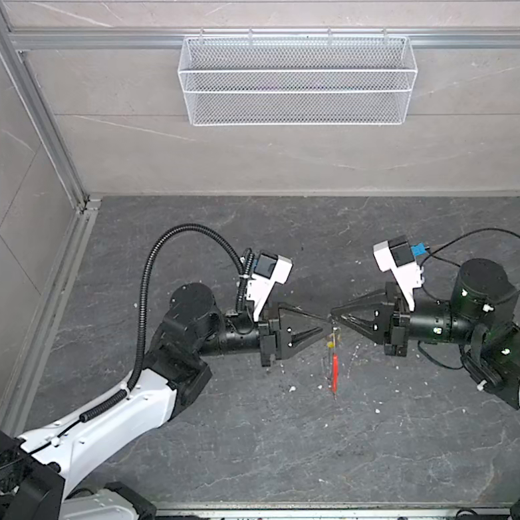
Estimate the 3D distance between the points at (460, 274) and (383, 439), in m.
0.413
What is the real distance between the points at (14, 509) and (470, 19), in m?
1.006
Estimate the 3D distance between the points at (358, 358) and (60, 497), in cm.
62.0
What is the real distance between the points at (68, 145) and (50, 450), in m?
0.869
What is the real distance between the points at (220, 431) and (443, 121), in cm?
81.0
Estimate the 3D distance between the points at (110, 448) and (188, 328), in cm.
15.3
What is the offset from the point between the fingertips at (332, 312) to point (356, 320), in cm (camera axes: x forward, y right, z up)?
-0.2, 3.3, -1.2
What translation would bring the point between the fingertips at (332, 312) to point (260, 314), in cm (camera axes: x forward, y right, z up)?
-2.2, -9.8, 0.1
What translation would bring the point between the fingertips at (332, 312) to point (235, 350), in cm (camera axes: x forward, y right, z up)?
-1.4, -13.3, -5.0
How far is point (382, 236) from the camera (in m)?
1.160
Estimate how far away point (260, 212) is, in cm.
120.1
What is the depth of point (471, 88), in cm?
103.1
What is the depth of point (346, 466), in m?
0.828
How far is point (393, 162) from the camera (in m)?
1.189
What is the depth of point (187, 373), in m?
0.620
